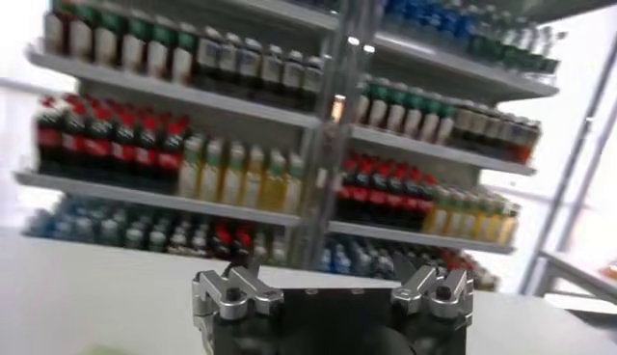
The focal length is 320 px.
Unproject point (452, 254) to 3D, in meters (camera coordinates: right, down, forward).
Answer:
(0.675, 0.333, 1.482)

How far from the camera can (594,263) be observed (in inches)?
48.56

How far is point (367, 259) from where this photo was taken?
4.124 feet

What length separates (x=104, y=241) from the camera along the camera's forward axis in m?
1.052

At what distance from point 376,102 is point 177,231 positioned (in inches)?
34.24

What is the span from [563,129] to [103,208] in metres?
2.567

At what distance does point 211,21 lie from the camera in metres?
1.261

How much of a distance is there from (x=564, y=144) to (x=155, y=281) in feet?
8.186

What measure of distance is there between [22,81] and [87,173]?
2.789 ft

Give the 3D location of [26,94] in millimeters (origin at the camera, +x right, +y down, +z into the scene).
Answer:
(-1301, -408, 1455)

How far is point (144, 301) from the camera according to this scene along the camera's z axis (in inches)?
17.50

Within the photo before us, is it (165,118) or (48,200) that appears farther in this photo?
(48,200)

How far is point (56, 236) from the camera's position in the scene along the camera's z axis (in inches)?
40.22

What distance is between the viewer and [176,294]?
47.4 cm

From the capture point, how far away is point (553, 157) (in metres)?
2.067

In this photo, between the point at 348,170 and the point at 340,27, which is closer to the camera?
the point at 340,27
